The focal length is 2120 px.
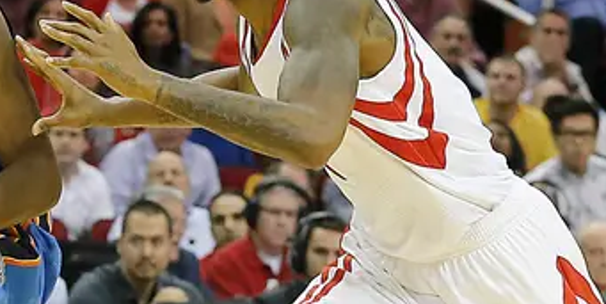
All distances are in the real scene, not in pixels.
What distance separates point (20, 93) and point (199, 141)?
643cm

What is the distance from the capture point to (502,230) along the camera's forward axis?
4.96 metres

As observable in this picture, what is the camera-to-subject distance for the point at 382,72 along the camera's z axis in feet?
15.6

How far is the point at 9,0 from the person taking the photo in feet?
38.4

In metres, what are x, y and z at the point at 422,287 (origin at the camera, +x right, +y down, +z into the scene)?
(0.28, 0.32, 4.98)

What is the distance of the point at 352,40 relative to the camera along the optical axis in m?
4.55

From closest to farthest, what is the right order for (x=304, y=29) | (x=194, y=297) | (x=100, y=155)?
1. (x=304, y=29)
2. (x=194, y=297)
3. (x=100, y=155)

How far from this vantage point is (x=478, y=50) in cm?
1321

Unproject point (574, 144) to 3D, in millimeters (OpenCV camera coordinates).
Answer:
(1361, -34, 10773)

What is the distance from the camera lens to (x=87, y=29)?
4269 mm

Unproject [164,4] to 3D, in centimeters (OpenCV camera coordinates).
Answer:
(-75, -80, 1151)

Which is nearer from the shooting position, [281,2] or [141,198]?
[281,2]

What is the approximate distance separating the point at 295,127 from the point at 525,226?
0.92m

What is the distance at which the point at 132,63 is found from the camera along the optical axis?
4270 millimetres

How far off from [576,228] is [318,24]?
6121 mm

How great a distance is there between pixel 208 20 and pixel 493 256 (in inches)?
291

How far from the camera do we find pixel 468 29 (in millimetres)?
12494

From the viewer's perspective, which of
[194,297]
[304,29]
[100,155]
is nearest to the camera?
[304,29]

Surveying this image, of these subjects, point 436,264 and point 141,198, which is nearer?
point 436,264

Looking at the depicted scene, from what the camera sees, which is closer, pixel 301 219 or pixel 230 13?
pixel 301 219

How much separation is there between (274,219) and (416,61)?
451cm

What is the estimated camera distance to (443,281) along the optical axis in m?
4.94

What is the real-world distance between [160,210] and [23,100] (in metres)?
3.70
